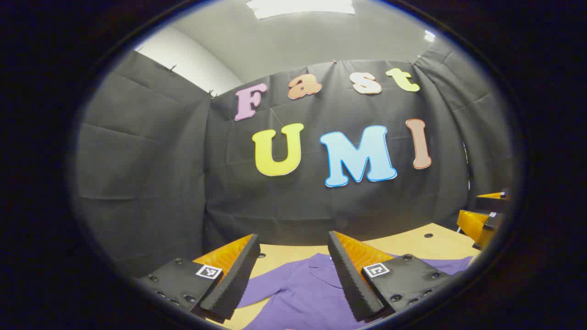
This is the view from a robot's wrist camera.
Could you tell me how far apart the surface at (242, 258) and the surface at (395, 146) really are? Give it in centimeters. 87.1
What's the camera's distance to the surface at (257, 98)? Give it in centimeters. 110.3
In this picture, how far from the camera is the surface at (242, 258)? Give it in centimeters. 9.4
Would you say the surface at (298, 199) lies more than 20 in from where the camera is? yes
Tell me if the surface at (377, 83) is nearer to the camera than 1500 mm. yes
